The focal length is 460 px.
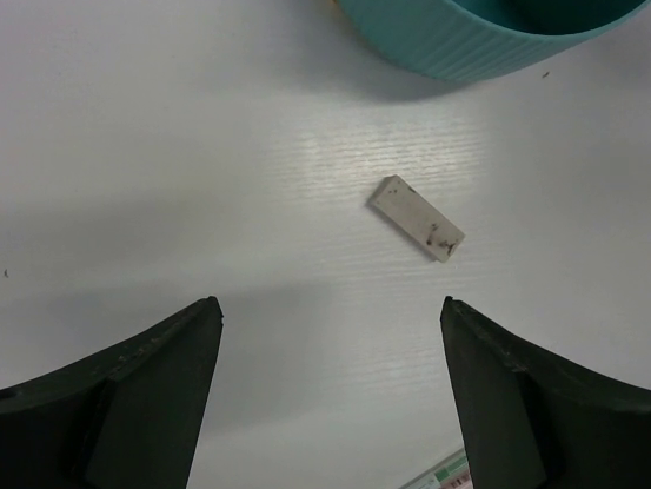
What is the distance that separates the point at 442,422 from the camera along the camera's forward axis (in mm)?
276

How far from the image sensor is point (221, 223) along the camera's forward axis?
245 mm

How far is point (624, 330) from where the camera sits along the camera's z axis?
11.56 inches

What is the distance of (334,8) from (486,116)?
4.08 inches

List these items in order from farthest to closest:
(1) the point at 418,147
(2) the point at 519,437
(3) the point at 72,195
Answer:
1. (1) the point at 418,147
2. (3) the point at 72,195
3. (2) the point at 519,437

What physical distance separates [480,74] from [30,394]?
221 millimetres

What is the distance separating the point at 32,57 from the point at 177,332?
18.4cm

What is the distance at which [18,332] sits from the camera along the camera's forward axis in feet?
0.764

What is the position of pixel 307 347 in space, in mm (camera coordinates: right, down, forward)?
(-10, 57, 258)

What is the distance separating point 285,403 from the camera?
10.19 inches

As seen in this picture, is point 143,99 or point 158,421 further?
point 143,99

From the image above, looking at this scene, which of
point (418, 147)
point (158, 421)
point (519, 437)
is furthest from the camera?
point (418, 147)

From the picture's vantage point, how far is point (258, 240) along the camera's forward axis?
0.815 ft

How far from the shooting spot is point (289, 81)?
244mm

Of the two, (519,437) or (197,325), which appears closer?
(519,437)

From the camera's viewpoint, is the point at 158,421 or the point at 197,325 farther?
the point at 197,325

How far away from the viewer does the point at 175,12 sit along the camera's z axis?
232mm

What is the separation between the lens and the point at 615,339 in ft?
0.961

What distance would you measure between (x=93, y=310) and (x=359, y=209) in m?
0.147

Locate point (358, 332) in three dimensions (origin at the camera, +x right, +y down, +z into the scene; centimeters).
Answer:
(1.9, 5.0, 26.2)

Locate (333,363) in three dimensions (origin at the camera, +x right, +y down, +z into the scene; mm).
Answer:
(5, 68, 262)

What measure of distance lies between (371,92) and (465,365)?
0.574ft
